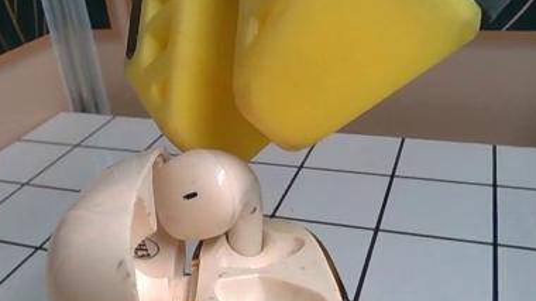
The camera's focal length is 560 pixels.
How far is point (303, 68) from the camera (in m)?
0.084
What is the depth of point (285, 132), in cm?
8.8
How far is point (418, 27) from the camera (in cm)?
8.5
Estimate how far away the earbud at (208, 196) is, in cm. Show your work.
Real span ≈ 1.4 cm
Opposite edges: (208, 150), (208, 238)
Span in pixels = 238 - 150 = 88 px
Depth = focal length · real span / span in pixels = 560 · 1.4 / 88 = 8.9 cm
